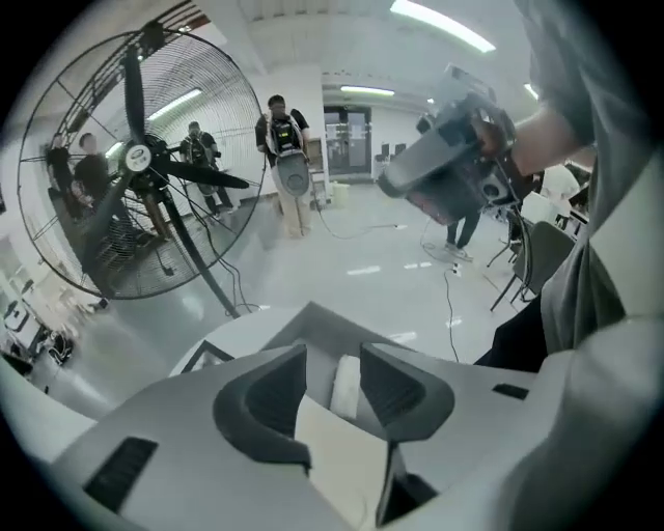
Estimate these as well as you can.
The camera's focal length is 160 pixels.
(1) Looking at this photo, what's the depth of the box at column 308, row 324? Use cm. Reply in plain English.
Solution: Seen from the camera, the box at column 308, row 324 lies at a depth of 26.7cm.
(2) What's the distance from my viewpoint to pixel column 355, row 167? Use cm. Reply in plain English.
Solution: Measured from the camera, pixel column 355, row 167 is 406.8cm away.
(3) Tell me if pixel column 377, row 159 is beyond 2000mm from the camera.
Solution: Yes.
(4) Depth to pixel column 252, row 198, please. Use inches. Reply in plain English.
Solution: Pixel column 252, row 198 appears at a camera distance of 112.9in.
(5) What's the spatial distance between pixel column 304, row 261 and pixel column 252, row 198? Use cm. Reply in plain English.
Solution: Measured in 3D, the distance from pixel column 304, row 261 to pixel column 252, row 198 is 229.4cm.
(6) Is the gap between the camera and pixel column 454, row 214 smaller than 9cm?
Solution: No.
